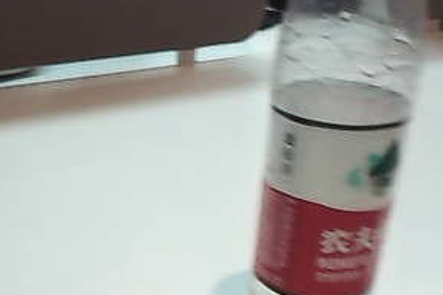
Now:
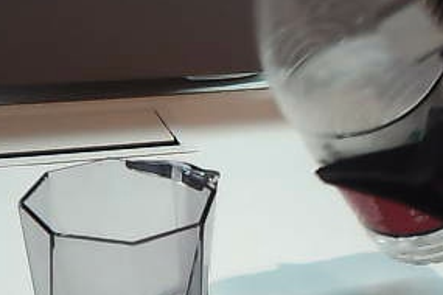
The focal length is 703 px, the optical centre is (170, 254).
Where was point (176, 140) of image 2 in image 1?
out of view
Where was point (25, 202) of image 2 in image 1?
out of view
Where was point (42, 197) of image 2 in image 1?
out of view
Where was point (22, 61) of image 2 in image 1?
out of view
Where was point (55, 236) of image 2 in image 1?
out of view
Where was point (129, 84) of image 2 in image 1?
out of view
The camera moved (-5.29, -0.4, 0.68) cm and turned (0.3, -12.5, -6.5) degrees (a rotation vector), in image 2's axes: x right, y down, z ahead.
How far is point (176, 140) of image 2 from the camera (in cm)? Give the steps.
Same point in image 1: out of view, so can't triangulate
Estimated depth ≈ 63.7 cm
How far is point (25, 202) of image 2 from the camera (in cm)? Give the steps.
Same point in image 1: out of view, so can't triangulate
Estimated depth ≈ 29.0 cm
